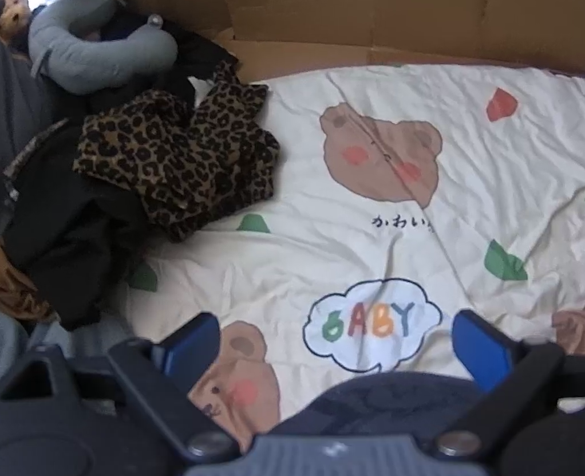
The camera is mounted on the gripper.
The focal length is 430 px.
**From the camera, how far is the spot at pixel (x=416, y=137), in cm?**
62.9 cm.

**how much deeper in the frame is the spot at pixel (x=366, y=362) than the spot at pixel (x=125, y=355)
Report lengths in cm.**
40.1 cm.

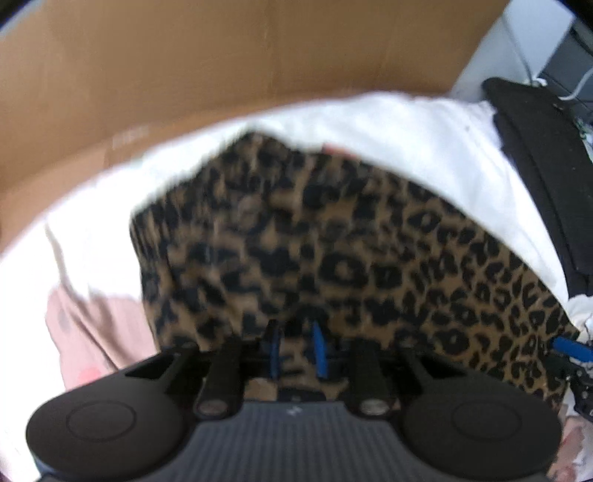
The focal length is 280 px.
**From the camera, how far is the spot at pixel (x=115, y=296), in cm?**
20.0 cm.

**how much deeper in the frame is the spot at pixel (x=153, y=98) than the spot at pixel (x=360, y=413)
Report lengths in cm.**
21.3 cm.

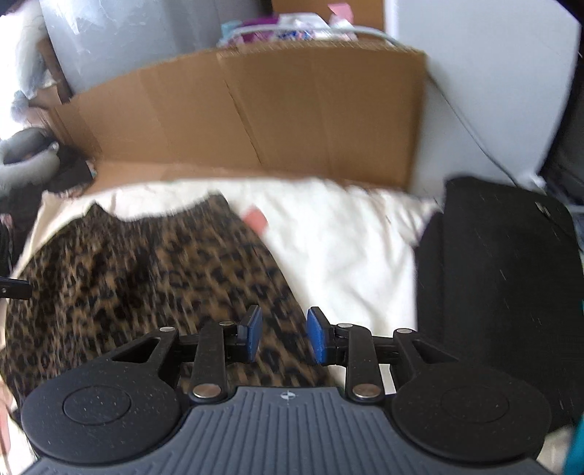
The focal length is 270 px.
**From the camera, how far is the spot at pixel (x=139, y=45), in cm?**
33.6 cm.

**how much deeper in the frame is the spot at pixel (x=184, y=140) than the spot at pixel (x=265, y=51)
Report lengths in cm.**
20.7 cm.

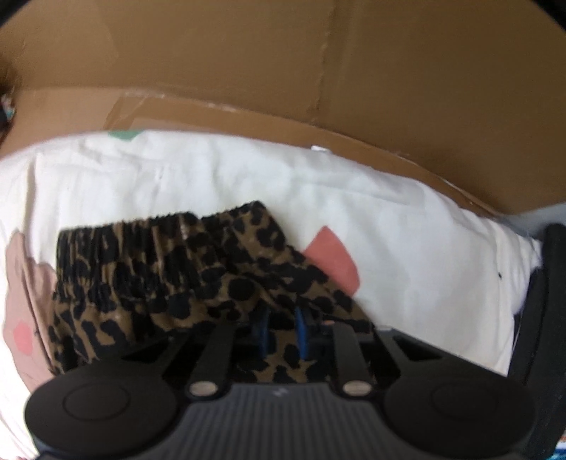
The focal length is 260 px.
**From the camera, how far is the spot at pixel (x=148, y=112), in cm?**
21.5 cm.

